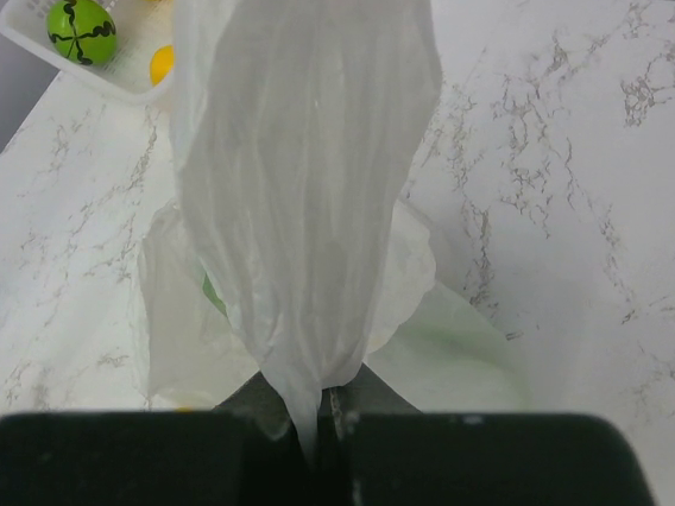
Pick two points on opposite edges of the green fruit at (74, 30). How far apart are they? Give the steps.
Physical size ≈ 8.1 cm
Endpoints: (48, 30), (115, 30)
Size in the image = 115 − 48 = 67 px
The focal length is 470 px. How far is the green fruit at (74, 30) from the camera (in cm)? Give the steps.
Depth = focal length × physical size / size in the image = 470 × 8.1 / 67 = 56.8 cm
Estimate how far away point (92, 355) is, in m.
0.495
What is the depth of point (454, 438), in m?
0.033
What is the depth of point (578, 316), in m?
0.360
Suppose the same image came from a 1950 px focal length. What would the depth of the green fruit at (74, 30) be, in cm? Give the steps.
Depth = focal length × physical size / size in the image = 1950 × 8.1 / 67 = 235.7 cm
